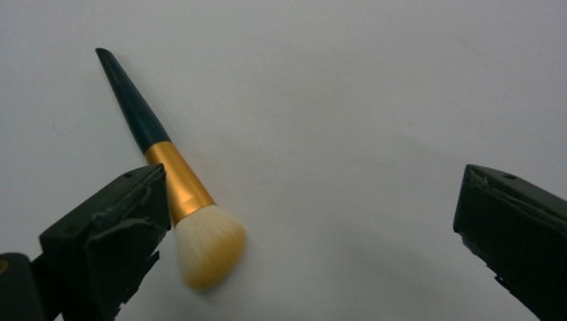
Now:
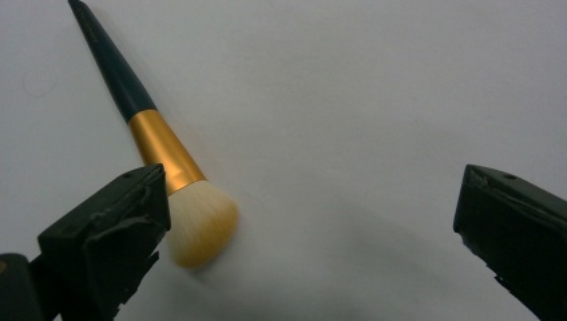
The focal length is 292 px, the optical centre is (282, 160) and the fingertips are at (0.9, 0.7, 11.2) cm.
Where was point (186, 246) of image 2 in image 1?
[196, 267]
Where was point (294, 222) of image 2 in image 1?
[299, 244]
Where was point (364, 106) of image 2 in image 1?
[362, 132]
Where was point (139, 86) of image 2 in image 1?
[155, 120]
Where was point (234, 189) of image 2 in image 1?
[242, 214]
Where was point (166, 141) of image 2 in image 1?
[178, 170]
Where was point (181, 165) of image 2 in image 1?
[192, 191]
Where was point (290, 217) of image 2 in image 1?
[295, 239]
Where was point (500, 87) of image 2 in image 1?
[492, 109]
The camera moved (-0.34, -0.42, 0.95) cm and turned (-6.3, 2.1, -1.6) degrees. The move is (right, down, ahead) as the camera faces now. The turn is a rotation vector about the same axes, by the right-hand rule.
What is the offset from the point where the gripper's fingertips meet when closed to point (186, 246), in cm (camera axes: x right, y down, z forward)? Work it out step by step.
Match in image 1: (196, 267)
Lens distortion: small
With the camera's turn undone = (196, 267) rotated by (6.3, -2.1, 1.6) degrees = (185, 230)
Shift in y = 230 - 246 = -16 px
Pixels from centre = 230 - 160 = 70 px
Depth = (focal length · move down - pixels from centre · move ahead) / shift = (292 · (-0.42) - 70 · 0.95) / (-16) = (-122.64 - 66.5) / (-16) = -189.14 / (-16) = 11.8 cm
Right of the camera = (x - centre x) · depth / focal length = (186 - 282) · 11.8 / 292 = -3.9 cm
Down from the camera = (y - centre y) · depth / focal length = (246 - 160) · 11.8 / 292 = 3.5 cm
Offset = (right, down, depth) - fingertips = (-3.9, 3.5, 11.8) - (0.9, 0.7, 11.2) = (-4.8, 2.8, 0.6) cm
Between the fingers? no
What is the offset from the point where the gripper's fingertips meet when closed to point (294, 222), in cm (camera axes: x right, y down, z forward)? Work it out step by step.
Match in image 1: (299, 244)
Lens distortion: small
With the camera's turn undone = (299, 244) rotated by (6.3, -2.1, 1.6) degrees = (286, 210)
Shift in y = 210 - 222 = -12 px
Pixels from centre = 210 - 160 = 50 px
Depth = (focal length · move down - pixels from centre · move ahead) / shift = (292 · (-0.42) - 50 · 0.95) / (-12) = (-122.64 - 47.5) / (-12) = -170.14 / (-12) = 14.2 cm
Right of the camera = (x - centre x) · depth / focal length = (294 - 282) · 14.2 / 292 = 0.6 cm
Down from the camera = (y - centre y) · depth / focal length = (222 - 160) · 14.2 / 292 = 3.0 cm
Offset = (right, down, depth) - fingertips = (0.6, 3.0, 14.2) - (0.9, 0.7, 11.2) = (-0.3, 2.3, 3.0) cm
Between the fingers? no
